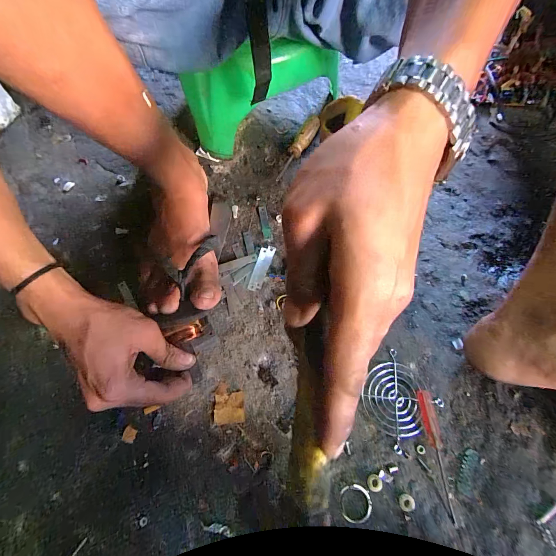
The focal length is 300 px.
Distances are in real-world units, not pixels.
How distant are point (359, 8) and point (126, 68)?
0.265 metres

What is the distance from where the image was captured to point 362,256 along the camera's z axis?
12.4cm

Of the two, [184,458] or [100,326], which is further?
[184,458]

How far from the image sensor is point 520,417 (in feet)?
1.065

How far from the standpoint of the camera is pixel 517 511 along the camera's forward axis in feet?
0.963

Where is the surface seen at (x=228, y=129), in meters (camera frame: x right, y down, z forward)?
(-0.075, -0.227, 0.459)

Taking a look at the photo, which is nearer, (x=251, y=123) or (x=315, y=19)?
(x=315, y=19)

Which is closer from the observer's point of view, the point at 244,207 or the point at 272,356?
the point at 272,356

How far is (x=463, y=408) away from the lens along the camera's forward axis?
32.9 centimetres

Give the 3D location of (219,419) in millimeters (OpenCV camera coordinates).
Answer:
(-63, 155, 328)

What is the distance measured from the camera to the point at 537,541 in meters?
0.283

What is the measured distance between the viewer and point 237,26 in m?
0.328

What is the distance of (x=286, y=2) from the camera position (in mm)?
320

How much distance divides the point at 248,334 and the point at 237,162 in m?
0.300

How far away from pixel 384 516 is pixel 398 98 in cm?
34.9

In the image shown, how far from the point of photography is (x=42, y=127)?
21.47 inches

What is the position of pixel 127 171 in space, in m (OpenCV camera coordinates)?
(-0.253, -0.179, 0.504)

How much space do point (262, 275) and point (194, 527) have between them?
0.273m

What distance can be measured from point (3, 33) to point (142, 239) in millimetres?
275

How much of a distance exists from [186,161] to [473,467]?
45.4 cm

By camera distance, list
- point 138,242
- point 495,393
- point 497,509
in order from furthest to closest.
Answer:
point 138,242, point 495,393, point 497,509

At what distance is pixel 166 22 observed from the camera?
11.14 inches

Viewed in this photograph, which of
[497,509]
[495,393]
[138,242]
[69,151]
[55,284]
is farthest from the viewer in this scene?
[69,151]
